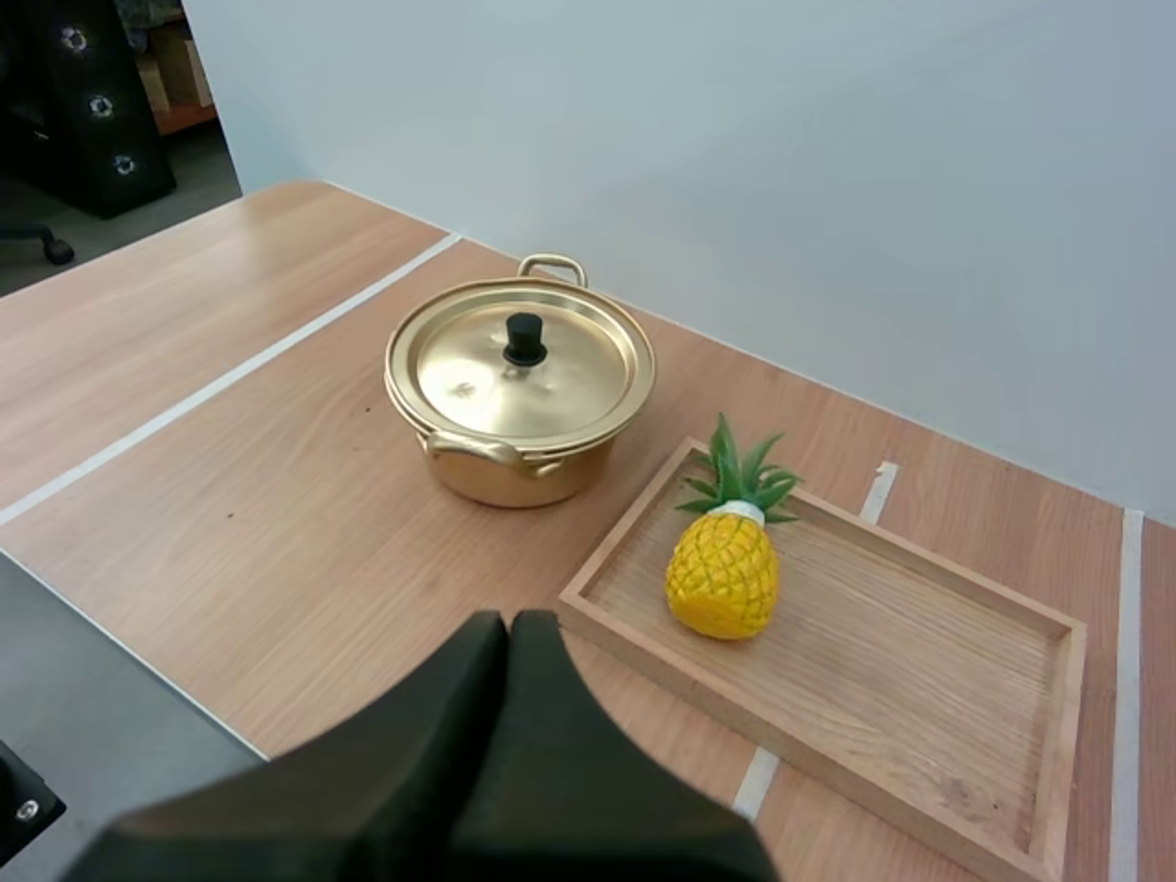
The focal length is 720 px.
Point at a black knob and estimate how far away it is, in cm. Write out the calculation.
Location: (524, 350)
Opposite edges: (525, 313), (525, 366)
Size in pixels = 366 - 313 = 53 px
Actual size: about 3.3 cm
Depth = focal length * actual size / size in pixels = 720 * 3.3 / 53 = 44.8 cm
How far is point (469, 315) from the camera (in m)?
0.491
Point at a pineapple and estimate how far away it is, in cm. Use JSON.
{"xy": [724, 570], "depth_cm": 36.4}
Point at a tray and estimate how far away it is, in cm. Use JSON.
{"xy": [904, 678], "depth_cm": 39.0}
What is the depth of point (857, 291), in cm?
52.6
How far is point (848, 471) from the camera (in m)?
0.516
